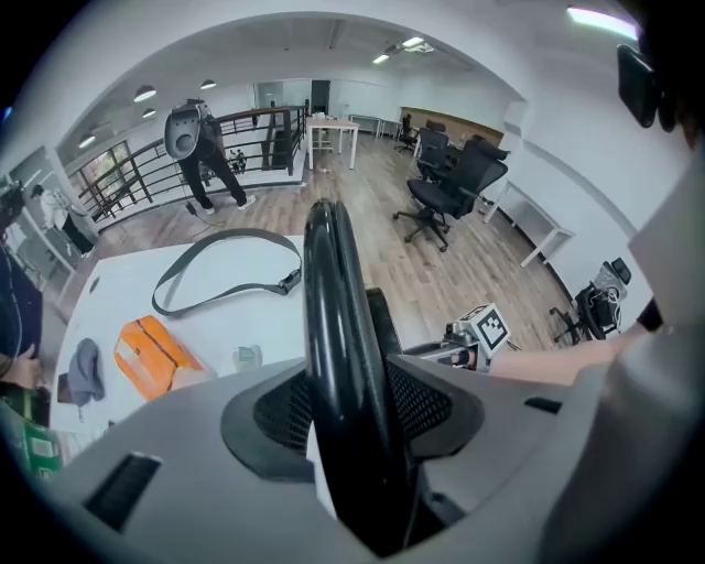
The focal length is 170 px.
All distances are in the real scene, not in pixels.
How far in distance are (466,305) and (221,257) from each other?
5.113 ft

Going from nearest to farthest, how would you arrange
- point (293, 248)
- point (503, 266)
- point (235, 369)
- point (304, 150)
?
1. point (235, 369)
2. point (293, 248)
3. point (503, 266)
4. point (304, 150)

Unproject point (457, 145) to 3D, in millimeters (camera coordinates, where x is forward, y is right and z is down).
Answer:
(2788, 2389, -2949)

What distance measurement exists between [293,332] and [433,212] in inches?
71.45

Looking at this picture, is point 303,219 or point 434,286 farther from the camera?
point 303,219

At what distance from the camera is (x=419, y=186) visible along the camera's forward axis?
135.6 cm

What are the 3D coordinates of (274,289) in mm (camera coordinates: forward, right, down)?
(260, -128, 21)

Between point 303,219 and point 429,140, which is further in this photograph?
point 429,140

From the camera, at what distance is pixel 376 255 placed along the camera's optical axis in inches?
56.44

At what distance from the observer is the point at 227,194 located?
1880 mm

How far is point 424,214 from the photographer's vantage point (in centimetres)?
171.7

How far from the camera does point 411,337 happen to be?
1.026 meters

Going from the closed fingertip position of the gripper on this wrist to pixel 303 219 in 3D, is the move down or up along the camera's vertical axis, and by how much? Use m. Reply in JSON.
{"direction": "up", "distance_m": 0.639}

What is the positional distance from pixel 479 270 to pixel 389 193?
1556 millimetres

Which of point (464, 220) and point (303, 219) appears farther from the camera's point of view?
point (464, 220)

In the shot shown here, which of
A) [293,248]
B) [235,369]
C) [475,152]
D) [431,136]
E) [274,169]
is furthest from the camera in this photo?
[274,169]

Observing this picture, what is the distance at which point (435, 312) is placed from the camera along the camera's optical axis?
3.788ft

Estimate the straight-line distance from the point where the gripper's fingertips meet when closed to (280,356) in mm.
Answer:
163

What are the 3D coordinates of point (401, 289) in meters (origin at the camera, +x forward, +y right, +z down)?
(1.250, 0.384, 0.100)

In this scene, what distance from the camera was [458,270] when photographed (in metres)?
1.447

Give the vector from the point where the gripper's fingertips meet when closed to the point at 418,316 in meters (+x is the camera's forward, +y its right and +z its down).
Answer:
(1.013, 0.465, 0.236)

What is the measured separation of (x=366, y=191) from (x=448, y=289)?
168.1 centimetres

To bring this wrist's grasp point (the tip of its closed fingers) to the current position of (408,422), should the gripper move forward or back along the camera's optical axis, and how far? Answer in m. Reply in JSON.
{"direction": "back", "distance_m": 0.042}

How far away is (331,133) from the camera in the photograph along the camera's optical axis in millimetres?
4481

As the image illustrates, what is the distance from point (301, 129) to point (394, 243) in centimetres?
329.7

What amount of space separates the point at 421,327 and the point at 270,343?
1074mm

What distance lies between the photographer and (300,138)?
276.1 cm
